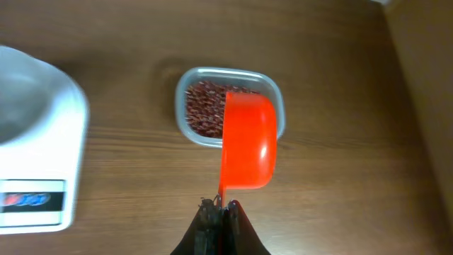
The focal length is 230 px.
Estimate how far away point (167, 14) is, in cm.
43.4
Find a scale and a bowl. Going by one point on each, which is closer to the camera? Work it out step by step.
Scale: at (27, 141), depth ≈ 26.2 cm
Bowl: at (253, 81), depth ≈ 36.9 cm
Comparison: 26.2 < 36.9
Answer: scale
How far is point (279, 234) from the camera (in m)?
0.373
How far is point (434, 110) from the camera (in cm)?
53.3
